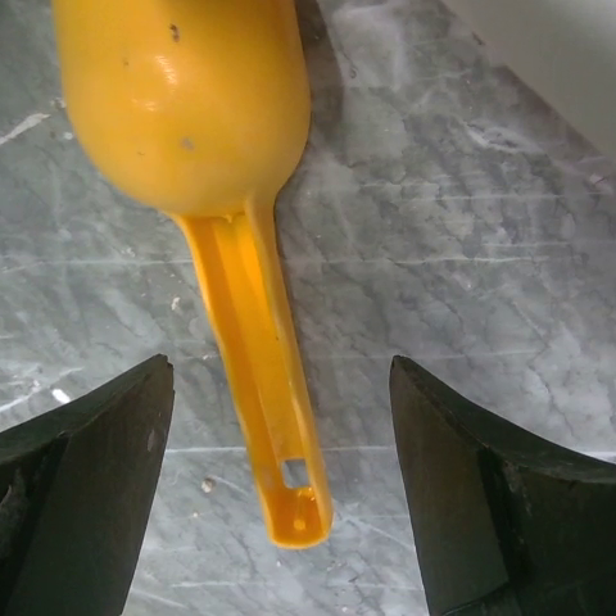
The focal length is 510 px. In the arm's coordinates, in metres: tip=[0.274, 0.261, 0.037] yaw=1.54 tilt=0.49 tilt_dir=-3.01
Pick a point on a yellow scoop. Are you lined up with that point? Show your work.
Yellow scoop: pixel (189, 95)
Where the gripper would land: (279, 364)
Gap right in the image ≈ -0.015 m
Gap up in the image ≈ 0.075 m
Image right, in the arm's axes = (cos(yaw), sin(yaw)) = (cos(1.54), sin(1.54)) = (0.031, 1.000)
Image up, in the arm's axes = (-sin(yaw), cos(yaw)) = (-1.000, 0.031)
Move = gap right * image right + gap up * image up = -0.015 * (0.031, 1.000) + 0.075 * (-1.000, 0.031) = (-0.075, -0.013) m
Goal = tip + move = (0.274, 0.261) + (-0.075, -0.013) = (0.199, 0.248) m
Length of the move = sqrt((-0.075)^2 + (-0.013)^2) = 0.076 m
Lined up (within 0.02 m)? 0.076 >= 0.02, so no
